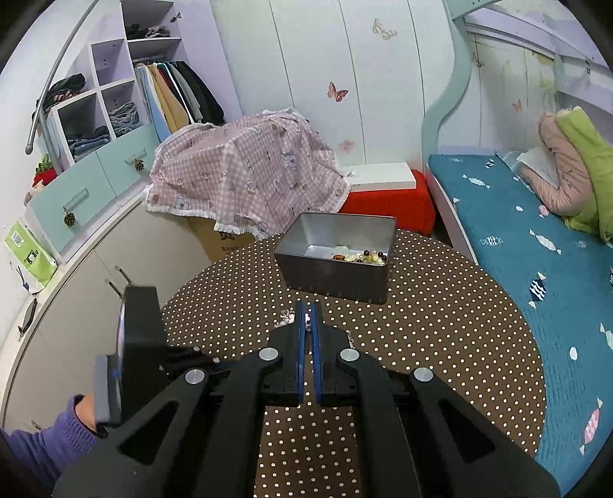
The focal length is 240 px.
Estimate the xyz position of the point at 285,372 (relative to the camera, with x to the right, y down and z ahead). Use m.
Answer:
(-0.007, 0.042, 0.073)

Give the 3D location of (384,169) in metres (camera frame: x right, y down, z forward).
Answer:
(0.478, -0.487, 1.325)

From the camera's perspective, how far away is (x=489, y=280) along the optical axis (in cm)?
25.2

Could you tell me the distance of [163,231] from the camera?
0.938 m

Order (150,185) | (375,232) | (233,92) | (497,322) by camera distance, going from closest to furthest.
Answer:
(497,322)
(375,232)
(150,185)
(233,92)

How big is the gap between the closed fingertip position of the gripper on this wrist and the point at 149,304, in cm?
11.3

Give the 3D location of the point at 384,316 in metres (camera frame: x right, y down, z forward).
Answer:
(0.095, 0.080, 0.266)

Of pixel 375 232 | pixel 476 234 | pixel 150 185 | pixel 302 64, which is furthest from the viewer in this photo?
pixel 302 64

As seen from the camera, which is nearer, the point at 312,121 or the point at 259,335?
the point at 259,335

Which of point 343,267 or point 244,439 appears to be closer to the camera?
point 244,439

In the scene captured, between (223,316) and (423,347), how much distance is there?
0.877 feet

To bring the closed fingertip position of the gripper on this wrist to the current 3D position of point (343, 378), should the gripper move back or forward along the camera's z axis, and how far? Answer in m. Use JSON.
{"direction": "back", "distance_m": 0.058}

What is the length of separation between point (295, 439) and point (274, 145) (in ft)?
3.483

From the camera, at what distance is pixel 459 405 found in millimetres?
48

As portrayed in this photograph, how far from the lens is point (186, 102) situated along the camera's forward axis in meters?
1.004

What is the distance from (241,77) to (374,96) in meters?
0.835

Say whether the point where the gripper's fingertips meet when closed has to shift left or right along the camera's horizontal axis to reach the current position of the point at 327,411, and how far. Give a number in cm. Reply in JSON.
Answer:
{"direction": "right", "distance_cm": 2.0}

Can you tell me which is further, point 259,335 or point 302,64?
point 302,64

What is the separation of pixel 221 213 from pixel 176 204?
326mm

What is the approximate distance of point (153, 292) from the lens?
15.5 cm

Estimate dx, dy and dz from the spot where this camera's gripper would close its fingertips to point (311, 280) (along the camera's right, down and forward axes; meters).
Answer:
(0.006, 0.002, 0.172)

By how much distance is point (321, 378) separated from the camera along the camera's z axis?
0.236 ft

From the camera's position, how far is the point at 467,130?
1.084 meters

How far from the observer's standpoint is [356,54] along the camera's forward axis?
980 mm

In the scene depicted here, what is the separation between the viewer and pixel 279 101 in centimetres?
125.8

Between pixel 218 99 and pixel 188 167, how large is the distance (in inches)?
28.19

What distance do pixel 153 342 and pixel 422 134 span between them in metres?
1.550
